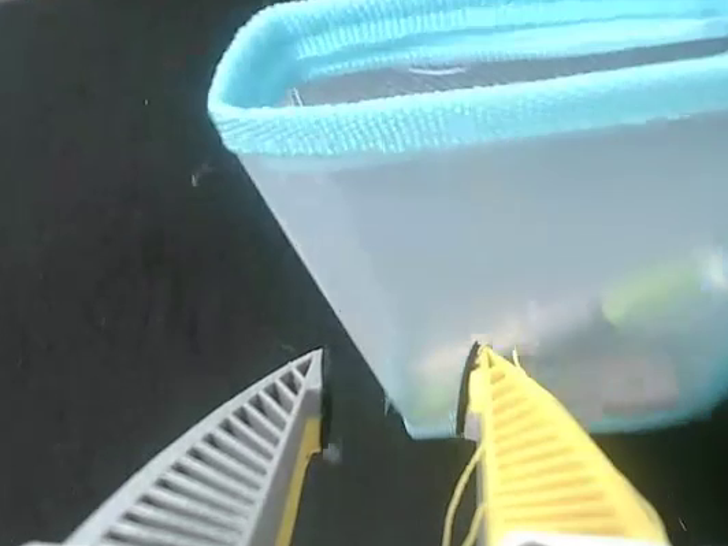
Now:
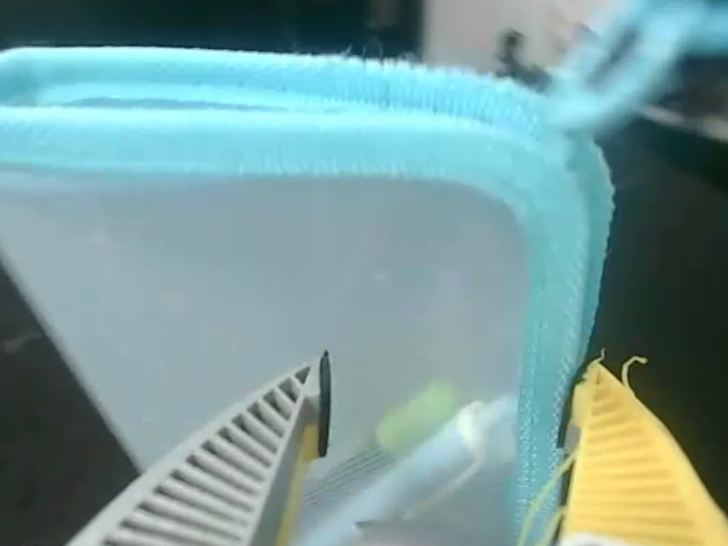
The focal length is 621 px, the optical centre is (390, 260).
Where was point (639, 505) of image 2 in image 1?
on the gripper
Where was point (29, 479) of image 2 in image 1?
[212, 314]
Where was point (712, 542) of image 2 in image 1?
on the gripper
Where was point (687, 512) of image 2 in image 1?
on the gripper
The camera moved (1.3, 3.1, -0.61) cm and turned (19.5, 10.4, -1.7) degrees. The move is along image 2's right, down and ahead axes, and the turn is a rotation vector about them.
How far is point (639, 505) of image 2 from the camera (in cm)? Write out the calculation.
In image 1: it moves with the camera, so can't triangulate
Estimated depth ≈ 8.9 cm
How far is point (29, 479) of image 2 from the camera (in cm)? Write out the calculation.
In image 1: (212, 314)
Lens distortion: small
Without the rotation = (212, 314) rotated by (-19.5, -10.4, 1.7) degrees = (50, 549)
Shift in y = 549 - 479 = 70 px
Pixels from centre = 549 - 260 = 289 px
Depth = (focal length · move down - pixels from centre · move ahead) / shift = (621 · 3.1 - 289 · (-0.61)) / 70 = (1925.1 - (-176.29)) / 70 = 2101.39 / 70 = 30.0 cm
